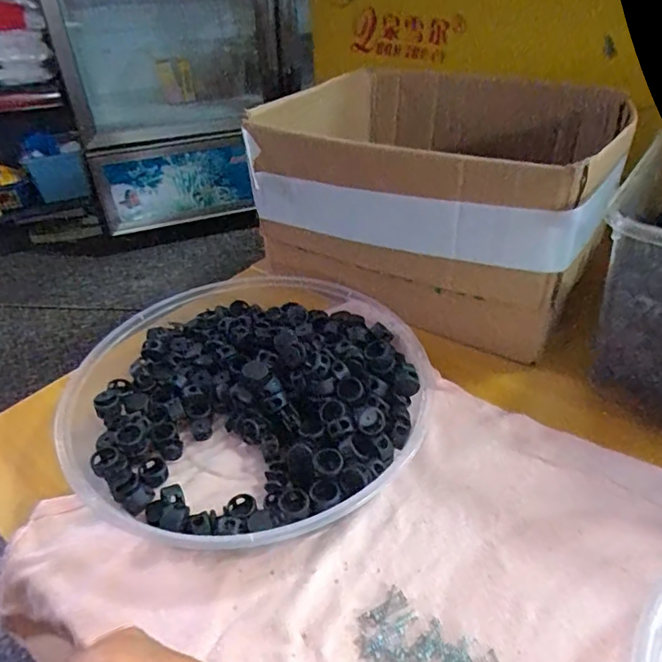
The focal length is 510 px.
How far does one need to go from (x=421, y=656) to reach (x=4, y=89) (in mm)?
1686

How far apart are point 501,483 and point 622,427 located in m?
0.11

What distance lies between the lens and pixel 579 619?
249 millimetres

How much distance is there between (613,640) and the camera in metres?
0.24

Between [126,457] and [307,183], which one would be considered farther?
[307,183]

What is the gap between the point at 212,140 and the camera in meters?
1.51

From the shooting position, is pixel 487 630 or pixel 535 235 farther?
pixel 535 235

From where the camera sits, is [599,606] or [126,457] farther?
[126,457]

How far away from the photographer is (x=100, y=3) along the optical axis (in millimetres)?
1492

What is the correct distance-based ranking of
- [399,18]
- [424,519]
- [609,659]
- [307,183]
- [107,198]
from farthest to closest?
1. [107,198]
2. [399,18]
3. [307,183]
4. [424,519]
5. [609,659]

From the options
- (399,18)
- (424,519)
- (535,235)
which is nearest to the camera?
(424,519)

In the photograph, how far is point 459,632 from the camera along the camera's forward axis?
244 mm

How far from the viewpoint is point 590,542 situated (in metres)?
0.28

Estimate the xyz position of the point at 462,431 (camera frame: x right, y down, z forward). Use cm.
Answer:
(8.8, 6.7, 34.2)

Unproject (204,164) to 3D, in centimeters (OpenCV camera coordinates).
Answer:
(-38.0, -49.8, 153.6)

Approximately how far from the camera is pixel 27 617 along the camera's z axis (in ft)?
0.91

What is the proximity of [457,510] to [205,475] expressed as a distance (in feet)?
0.51

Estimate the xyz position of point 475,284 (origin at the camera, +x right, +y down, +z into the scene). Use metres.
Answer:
(0.107, -0.034, 0.379)

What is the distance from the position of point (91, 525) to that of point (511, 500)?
244 millimetres

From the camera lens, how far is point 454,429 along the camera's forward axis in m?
0.34

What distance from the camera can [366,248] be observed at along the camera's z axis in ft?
1.35

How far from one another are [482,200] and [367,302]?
121mm

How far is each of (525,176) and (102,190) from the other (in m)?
1.46
